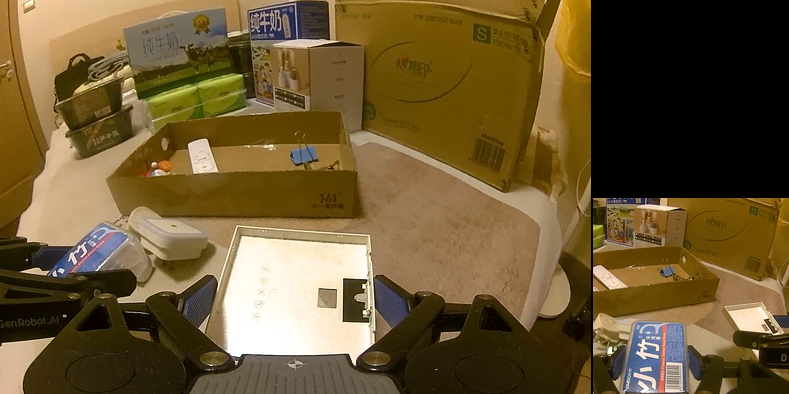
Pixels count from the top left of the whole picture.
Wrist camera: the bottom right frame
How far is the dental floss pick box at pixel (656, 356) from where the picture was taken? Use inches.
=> The depth is 4.8 in.
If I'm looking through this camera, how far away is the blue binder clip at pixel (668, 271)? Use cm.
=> It's about 45.5 cm away.
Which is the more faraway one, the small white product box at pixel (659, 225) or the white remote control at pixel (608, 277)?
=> The small white product box, by depth.
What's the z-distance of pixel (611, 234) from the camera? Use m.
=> 0.625 m or so.
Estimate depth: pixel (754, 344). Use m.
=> Roughly 0.164 m from the viewpoint.
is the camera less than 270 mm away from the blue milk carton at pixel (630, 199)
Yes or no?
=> No
